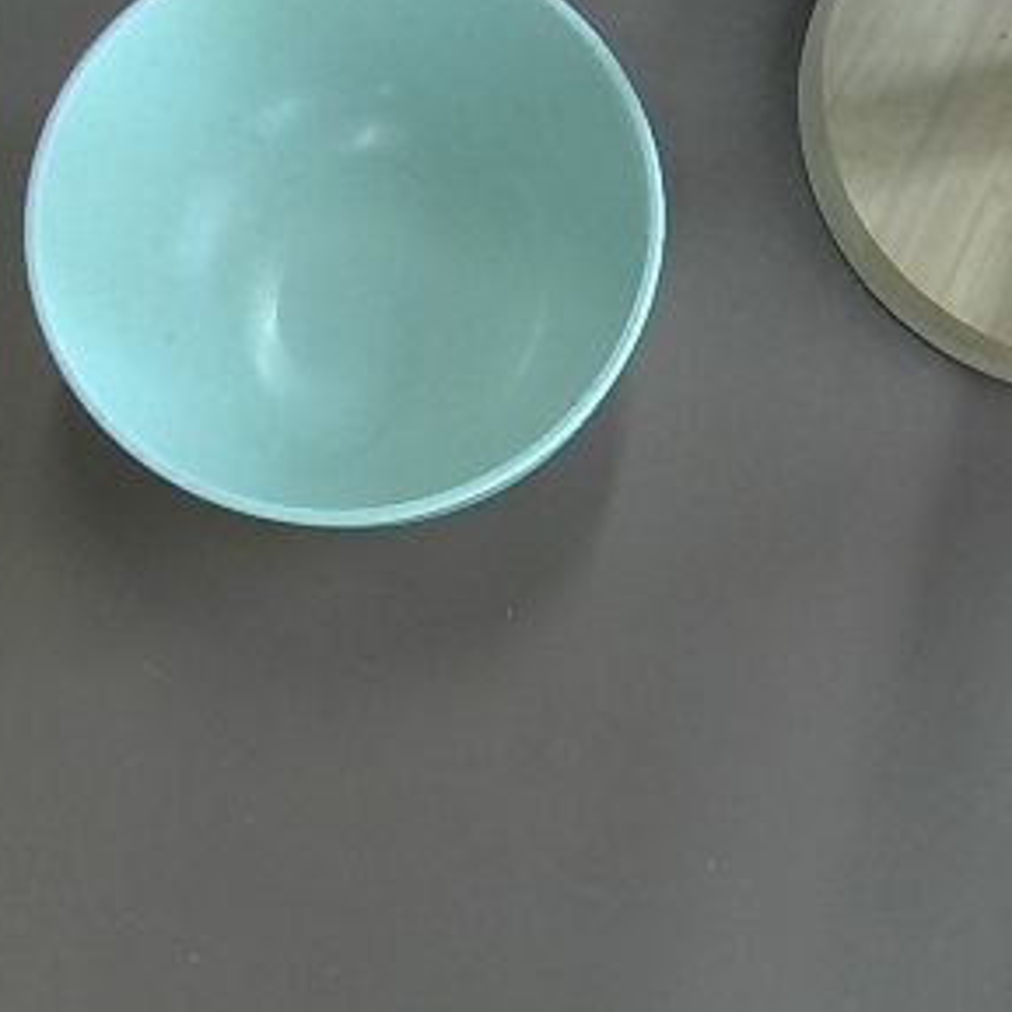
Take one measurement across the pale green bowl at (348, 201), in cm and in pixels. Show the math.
Real span: about 13.4 cm
Edges: (26, 224), (663, 224)
Apparent span = 663 - 26 = 637 px
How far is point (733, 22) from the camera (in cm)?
41.3
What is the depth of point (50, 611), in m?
0.385
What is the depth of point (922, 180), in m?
0.395
